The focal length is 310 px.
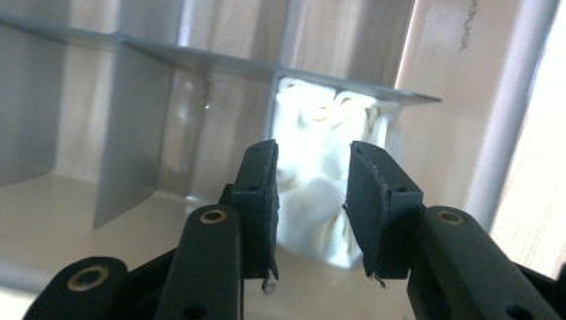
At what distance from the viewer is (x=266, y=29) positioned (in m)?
0.154

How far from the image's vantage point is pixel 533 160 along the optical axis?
0.513 ft

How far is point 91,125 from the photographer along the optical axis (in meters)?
0.167

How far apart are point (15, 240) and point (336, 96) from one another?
0.388 feet

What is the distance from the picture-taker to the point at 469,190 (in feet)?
0.272

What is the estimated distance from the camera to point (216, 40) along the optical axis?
156 mm

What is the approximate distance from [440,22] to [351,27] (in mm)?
42

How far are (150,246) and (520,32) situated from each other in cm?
13.4

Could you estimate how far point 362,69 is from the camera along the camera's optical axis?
15.3 centimetres

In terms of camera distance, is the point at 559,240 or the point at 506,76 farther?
the point at 559,240

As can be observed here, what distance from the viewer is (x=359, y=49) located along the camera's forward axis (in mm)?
152

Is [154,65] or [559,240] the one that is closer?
[154,65]

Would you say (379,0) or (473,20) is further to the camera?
(379,0)

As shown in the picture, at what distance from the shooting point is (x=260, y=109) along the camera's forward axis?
0.524ft

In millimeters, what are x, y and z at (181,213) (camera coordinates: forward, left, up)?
(156, 51, -27)

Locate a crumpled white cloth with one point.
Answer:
(318, 180)

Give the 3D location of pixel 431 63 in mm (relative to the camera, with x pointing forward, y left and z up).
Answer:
(123, -59, 38)

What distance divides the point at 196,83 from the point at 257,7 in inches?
1.93
